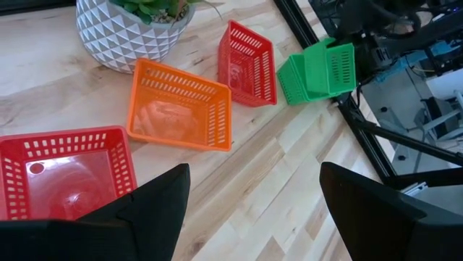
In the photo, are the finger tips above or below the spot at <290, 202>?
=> The finger tips appear above the spot at <290, 202> in the photo.
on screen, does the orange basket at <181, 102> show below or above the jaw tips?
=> In the picture, the orange basket at <181, 102> is above the jaw tips.
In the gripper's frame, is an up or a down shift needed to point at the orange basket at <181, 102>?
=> Go down.
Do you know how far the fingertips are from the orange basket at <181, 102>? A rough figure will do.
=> My estimate: 0.32 m.
